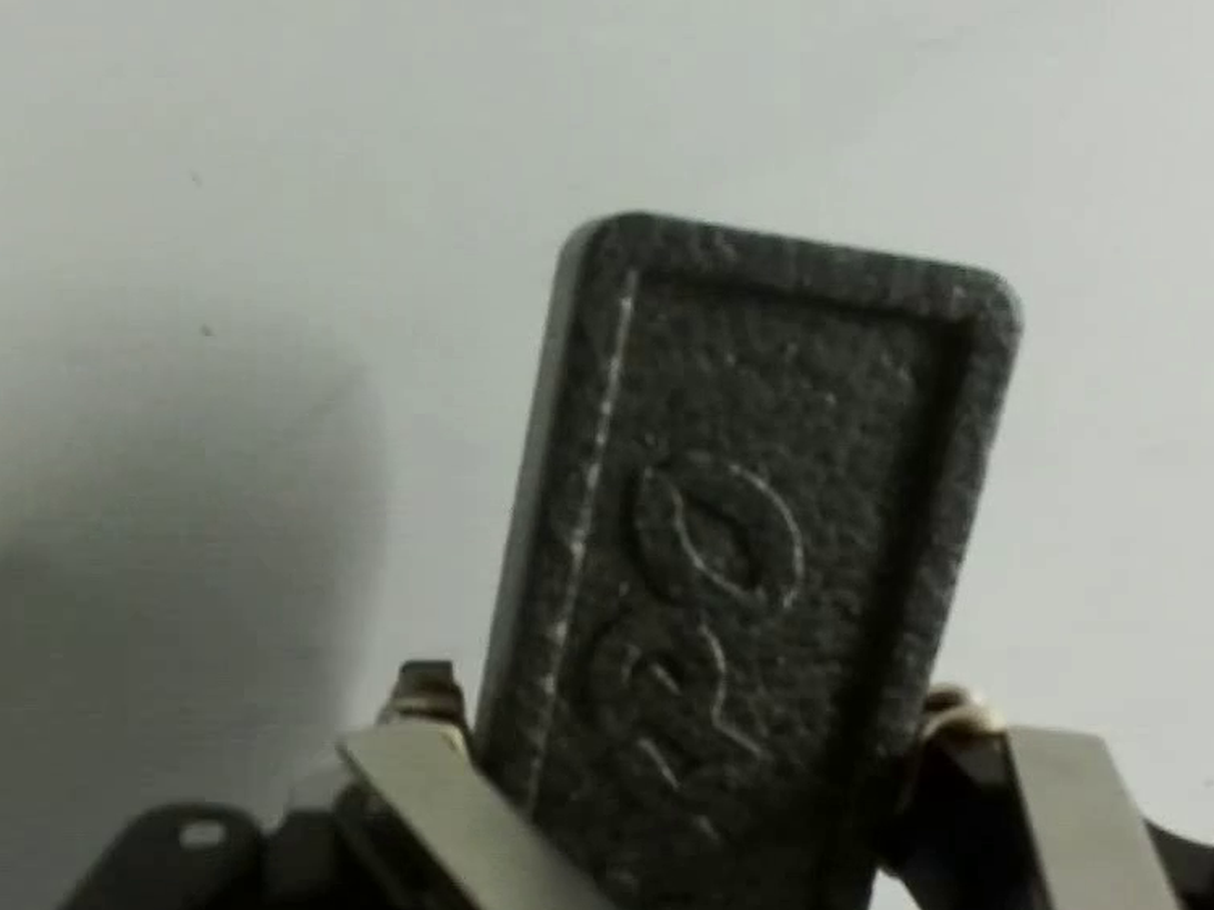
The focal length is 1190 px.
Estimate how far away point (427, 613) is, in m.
0.20
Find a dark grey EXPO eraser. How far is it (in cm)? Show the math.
Location: (771, 372)
Opposite edges: (506, 560), (936, 642)
Size in pixels = √((936 − 506)² + (642 − 560)²) = 438 px
Real size ≈ 4.9 cm
Depth = focal length × real size ÷ size in pixels = 1190 × 4.9 ÷ 438 = 13.3 cm
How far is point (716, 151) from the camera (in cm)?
18.7
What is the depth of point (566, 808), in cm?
13.4
